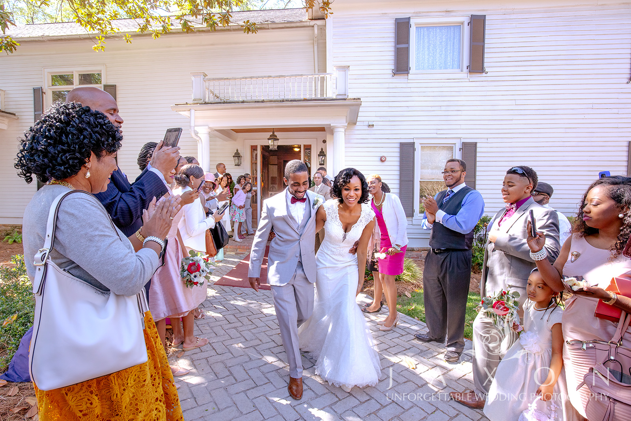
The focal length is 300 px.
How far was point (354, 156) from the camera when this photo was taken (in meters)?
9.80

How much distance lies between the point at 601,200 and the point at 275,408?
3.03 meters

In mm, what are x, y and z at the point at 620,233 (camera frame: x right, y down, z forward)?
(1960, 147, 1955)

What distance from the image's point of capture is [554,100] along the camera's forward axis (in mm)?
9258

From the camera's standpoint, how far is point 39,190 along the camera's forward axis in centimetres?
138

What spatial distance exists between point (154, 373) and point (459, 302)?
3.20 m

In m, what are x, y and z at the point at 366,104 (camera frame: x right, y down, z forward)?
(1.62, -3.36, 9.66)

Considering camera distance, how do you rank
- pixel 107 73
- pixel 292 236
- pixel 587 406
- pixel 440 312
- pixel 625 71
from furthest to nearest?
pixel 107 73 → pixel 625 71 → pixel 440 312 → pixel 292 236 → pixel 587 406

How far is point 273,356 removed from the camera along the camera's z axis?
3645 mm

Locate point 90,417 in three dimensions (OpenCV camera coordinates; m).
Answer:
(-1.04, 0.95, 1.40)

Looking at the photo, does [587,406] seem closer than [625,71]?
Yes

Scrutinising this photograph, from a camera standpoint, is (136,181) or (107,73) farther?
(107,73)

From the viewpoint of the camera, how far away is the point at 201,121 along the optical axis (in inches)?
359

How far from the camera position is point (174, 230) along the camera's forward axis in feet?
11.2

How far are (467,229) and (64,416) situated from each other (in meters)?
3.56

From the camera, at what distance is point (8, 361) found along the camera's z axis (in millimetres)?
3197

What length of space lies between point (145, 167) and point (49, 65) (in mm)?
12632

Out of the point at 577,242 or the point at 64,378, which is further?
the point at 577,242

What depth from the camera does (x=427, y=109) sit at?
376 inches

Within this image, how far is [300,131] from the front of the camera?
1110 centimetres

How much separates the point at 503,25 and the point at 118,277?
1180 centimetres

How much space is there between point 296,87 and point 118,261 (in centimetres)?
862

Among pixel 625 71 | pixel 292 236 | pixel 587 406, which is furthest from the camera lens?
pixel 625 71
